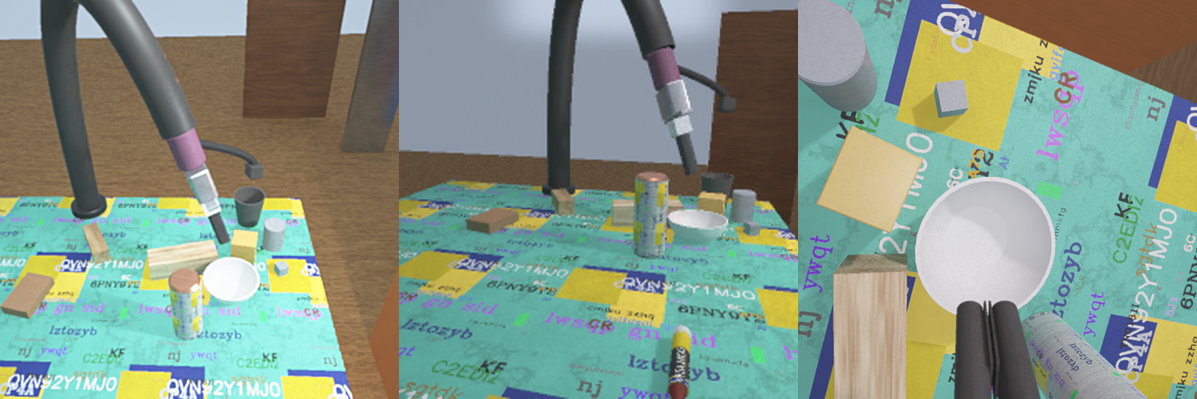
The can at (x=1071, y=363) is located 11.3 cm from the end effector's fingertips.
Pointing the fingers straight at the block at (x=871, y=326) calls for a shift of 7.2 cm to the left and 5.5 cm down.
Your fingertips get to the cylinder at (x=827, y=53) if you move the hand 8.4 cm to the left, 11.2 cm up and 7.5 cm forward.
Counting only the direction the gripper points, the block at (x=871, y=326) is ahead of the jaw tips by 4.6 cm.
